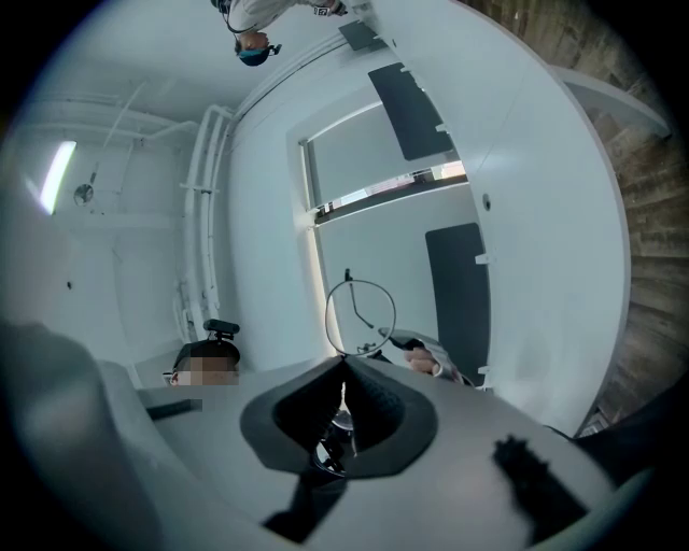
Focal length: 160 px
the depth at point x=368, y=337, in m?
roughly 1.033 meters

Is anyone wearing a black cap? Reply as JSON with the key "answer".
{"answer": "yes"}

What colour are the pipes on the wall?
The pipes on the wall are white.

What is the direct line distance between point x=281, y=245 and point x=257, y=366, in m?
roughly 1.350 meters

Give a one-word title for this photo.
Workspace

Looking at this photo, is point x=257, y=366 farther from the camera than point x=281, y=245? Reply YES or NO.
YES

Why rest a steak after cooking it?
To keep its juices in

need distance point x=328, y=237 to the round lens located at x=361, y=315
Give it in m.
roughly 0.564 meters

